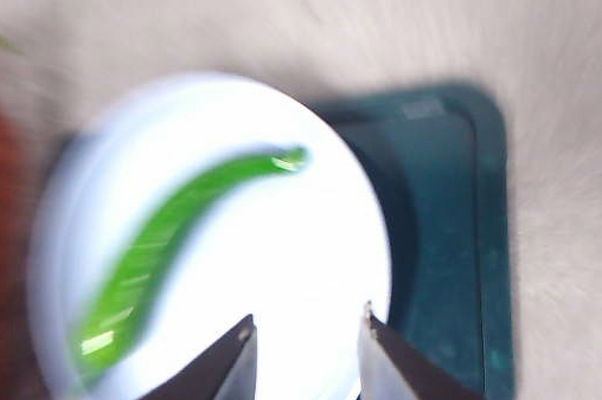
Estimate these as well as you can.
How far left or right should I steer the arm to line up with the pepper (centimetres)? left 7.2
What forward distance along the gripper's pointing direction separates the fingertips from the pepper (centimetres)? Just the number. 15.0
